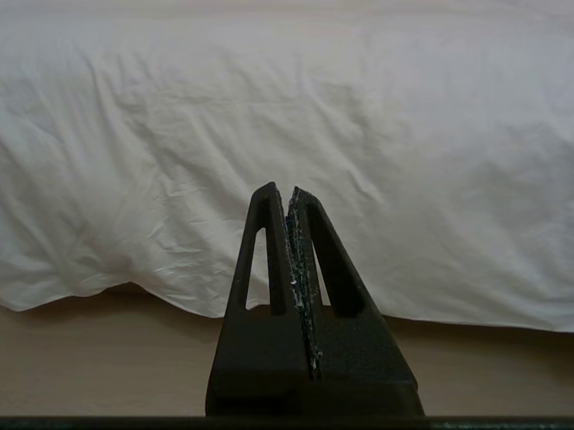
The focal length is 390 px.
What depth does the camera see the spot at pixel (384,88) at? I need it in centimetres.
54.5 centimetres

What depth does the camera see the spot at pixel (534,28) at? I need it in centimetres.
61.0 centimetres

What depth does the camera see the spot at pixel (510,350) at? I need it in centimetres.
84.9 centimetres

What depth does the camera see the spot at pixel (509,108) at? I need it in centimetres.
53.7 centimetres

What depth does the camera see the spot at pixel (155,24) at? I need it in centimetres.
58.2 centimetres

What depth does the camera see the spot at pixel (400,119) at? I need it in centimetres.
54.2 centimetres

